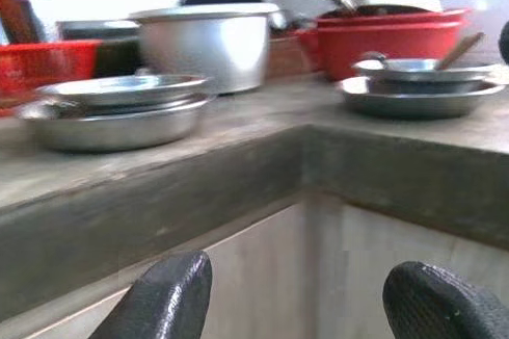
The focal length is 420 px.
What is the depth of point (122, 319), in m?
0.069
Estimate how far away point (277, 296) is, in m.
0.523
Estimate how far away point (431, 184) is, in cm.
39.1
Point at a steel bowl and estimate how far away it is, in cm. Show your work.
Pixel: (116, 132)
Edges: (28, 128), (199, 121)
Apparent size = √((199 − 28)² + (128 − 121)²) = 171 px
True size ≈ 15.7 cm
Depth = focal length × true size / apparent size = 420 × 15.7 / 171 = 38.6 cm
